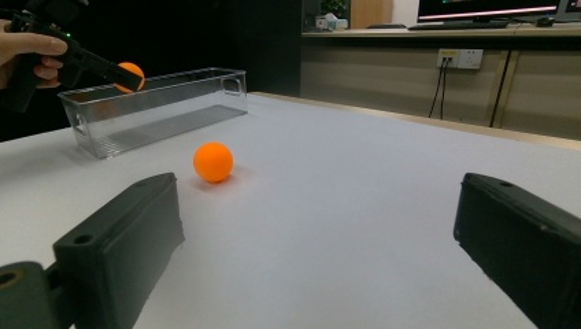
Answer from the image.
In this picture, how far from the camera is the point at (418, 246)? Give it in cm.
Looks like 21.0 cm.
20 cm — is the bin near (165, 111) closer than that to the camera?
No
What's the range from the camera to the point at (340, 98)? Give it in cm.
I'd estimate 182.2 cm.
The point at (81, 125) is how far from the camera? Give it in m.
That's 0.363 m.
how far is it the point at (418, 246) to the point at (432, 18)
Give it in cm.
Around 179.3 cm, point to point.
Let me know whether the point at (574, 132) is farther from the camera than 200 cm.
No
